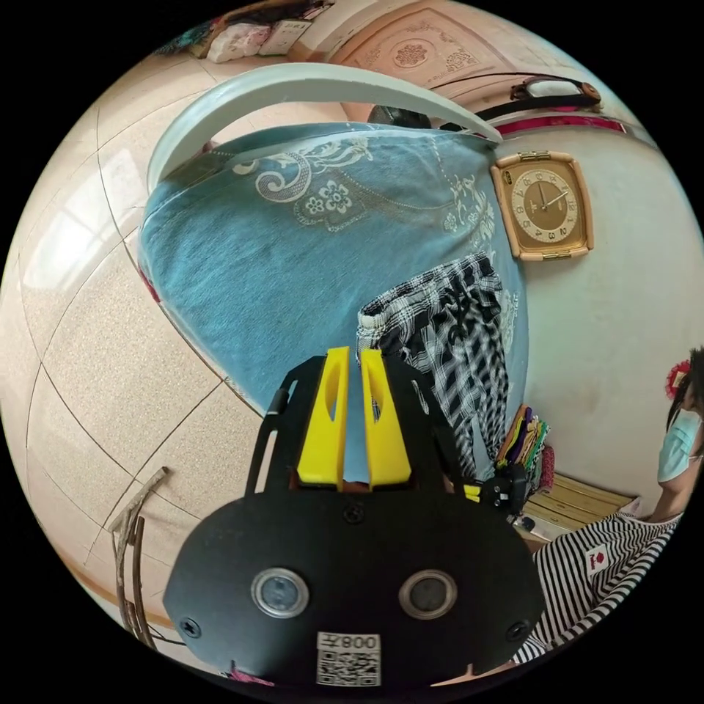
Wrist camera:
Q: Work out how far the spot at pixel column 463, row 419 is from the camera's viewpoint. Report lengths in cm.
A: 52.7 cm
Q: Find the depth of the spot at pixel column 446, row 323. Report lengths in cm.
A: 37.5 cm
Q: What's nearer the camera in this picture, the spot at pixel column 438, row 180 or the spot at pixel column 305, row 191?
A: The spot at pixel column 305, row 191
